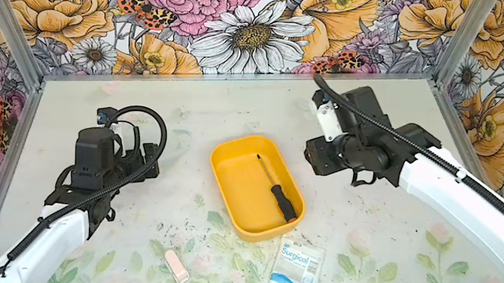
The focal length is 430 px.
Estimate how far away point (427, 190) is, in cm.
54.7
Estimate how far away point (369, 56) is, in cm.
124.0
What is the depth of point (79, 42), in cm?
118.8
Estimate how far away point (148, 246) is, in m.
0.92
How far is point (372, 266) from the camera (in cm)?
89.1
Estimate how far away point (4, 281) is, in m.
0.46
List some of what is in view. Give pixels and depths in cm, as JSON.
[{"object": "pink eraser", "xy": [176, 268], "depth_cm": 85.7}, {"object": "white blue packet", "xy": [297, 268], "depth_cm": 87.8}]
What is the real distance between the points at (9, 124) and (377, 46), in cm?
104.0
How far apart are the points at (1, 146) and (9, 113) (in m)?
0.09
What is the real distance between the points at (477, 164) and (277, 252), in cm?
60.4
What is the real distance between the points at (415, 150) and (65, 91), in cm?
96.7
